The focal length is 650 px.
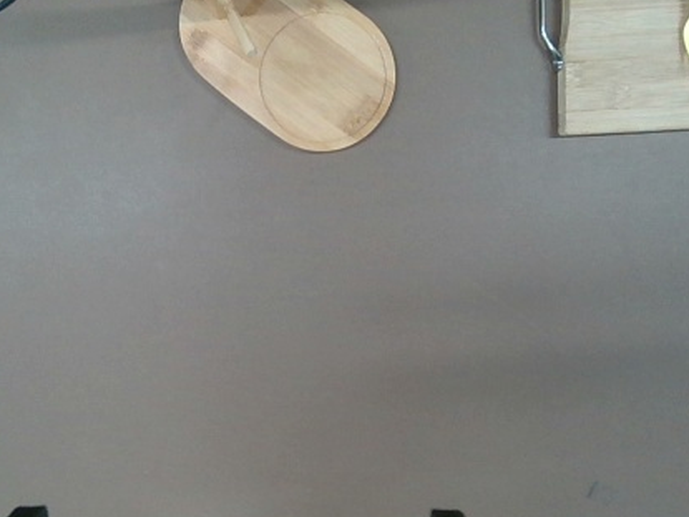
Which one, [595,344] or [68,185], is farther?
[595,344]

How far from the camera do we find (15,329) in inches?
24.28

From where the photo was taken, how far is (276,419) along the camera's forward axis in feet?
2.112

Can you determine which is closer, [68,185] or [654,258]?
[68,185]

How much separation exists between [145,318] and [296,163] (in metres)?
0.215

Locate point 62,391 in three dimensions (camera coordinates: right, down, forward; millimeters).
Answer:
(-288, 135, 623)

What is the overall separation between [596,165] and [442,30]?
0.199 metres

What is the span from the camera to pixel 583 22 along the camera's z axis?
63.5 centimetres

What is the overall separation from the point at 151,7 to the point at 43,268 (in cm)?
27.5

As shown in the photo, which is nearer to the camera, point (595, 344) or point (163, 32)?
point (163, 32)

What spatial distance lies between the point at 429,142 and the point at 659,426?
373mm

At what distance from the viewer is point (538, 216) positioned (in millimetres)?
658

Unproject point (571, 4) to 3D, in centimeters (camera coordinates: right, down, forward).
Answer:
(20.8, -23.4, 63.3)

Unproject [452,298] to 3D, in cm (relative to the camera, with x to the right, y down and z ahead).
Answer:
(10.6, 4.1, 65.4)

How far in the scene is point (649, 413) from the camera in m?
0.676

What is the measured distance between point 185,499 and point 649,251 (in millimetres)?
531

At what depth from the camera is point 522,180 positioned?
0.655 m

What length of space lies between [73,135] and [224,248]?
0.184 m

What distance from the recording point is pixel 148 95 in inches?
24.40

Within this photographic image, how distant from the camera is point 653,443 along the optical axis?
677 millimetres

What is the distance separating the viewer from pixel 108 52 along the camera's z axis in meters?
0.615
